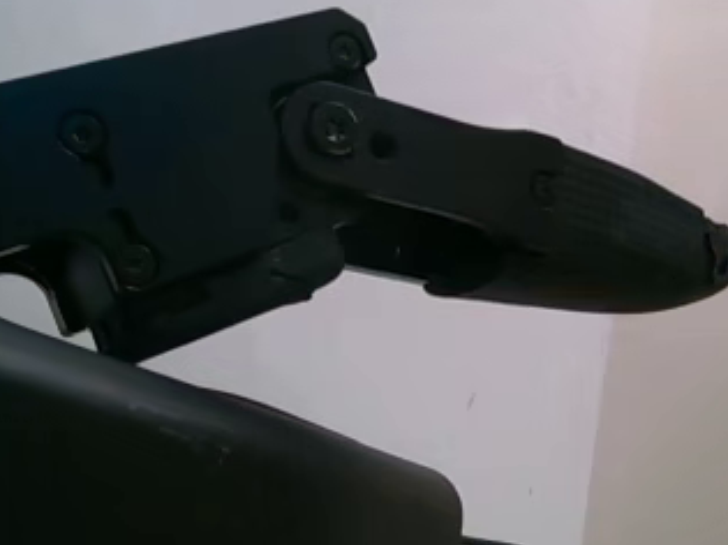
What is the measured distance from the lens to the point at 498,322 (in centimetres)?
43.4

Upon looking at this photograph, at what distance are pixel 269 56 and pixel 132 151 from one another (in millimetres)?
17

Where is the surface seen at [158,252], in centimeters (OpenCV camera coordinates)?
(-1.8, -0.2, 8.2)

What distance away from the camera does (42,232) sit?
3.09 inches

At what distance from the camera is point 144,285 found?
8.2 centimetres

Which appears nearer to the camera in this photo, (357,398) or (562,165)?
(562,165)

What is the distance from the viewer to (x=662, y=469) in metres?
0.51

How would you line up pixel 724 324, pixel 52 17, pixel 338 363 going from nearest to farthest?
pixel 52 17 < pixel 338 363 < pixel 724 324

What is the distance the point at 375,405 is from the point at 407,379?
0.03 meters

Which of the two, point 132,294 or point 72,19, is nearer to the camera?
point 132,294

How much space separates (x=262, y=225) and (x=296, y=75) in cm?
1.6

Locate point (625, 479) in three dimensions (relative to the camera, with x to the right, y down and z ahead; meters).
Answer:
(0.148, 0.117, 0.511)

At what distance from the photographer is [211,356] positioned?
27.5cm

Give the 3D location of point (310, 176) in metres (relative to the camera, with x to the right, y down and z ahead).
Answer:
(-0.005, -0.009, 0.088)

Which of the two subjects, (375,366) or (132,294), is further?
(375,366)

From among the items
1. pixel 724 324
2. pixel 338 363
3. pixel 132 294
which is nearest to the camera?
pixel 132 294

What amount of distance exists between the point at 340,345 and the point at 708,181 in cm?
31.6

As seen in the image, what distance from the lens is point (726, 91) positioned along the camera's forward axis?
1.828 ft

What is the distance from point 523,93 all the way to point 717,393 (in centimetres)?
20.8

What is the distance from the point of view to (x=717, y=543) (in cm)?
48.1

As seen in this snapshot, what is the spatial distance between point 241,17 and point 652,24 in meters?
0.40

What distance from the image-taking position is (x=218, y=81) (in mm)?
86

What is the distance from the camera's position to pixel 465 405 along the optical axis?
408 millimetres
